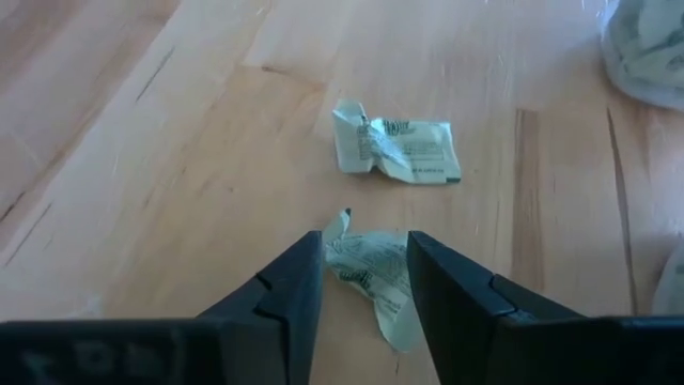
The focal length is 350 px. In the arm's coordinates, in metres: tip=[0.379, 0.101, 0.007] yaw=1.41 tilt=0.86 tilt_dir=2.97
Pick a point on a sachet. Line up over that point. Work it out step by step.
Sachet: at (372, 271)
Going straight down, the gripper lands at: (371, 260)
Gap right in the picture ≈ 0.000 m
Gap up in the picture ≈ -0.003 m
Picture right, in the arm's axes = (cos(yaw), sin(yaw)) = (cos(1.41), sin(1.41)) = (0.160, 0.987)
Picture up, in the arm's axes = (-sin(yaw), cos(yaw)) = (-0.987, 0.160)
Move = gap right × picture right + gap up × picture up = 0.000 × (0.160, 0.987) + (-0.003) × (-0.987, 0.160) = (0.003, 0.000) m
New position = tip + move = (0.379, 0.101) + (0.003, 0.000) = (0.382, 0.101) m
Distance to move = √(0.003² + 0.000²) = 0.003 m
Lined up before the move (within 0.02 m)? 0.003 < 0.02, so yes
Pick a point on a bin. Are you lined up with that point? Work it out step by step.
Bin: at (649, 48)
Going straight down, the gripper lands at: (371, 260)
Gap right in the picture ≈ 0.123 m
Gap up in the picture ≈ 0.090 m
Picture right, in the arm's axes = (cos(yaw), sin(yaw)) = (cos(1.41), sin(1.41)) = (0.160, 0.987)
Picture up, in the arm's axes = (-sin(yaw), cos(yaw)) = (-0.987, 0.160)
Move = gap right × picture right + gap up × picture up = 0.123 × (0.160, 0.987) + 0.090 × (-0.987, 0.160) = (-0.069, 0.136) m
New position = tip + move = (0.379, 0.101) + (-0.069, 0.136) = (0.310, 0.237) m
Distance to move = √((-0.069)² + 0.136²) = 0.153 m
Lined up (within 0.02 m)? 0.153 ≥ 0.02, so no
